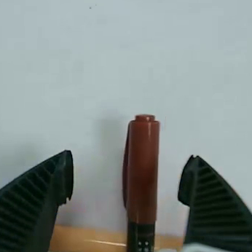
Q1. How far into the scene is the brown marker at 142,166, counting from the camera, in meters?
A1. 0.131 meters

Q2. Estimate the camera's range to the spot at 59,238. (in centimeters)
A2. 15.3 centimeters

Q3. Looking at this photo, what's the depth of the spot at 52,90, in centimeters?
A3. 16.3 centimeters

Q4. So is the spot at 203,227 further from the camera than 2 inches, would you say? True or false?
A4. true

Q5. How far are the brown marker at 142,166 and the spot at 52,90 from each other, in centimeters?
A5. 6.3 centimeters

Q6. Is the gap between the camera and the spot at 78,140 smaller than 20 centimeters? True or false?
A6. true

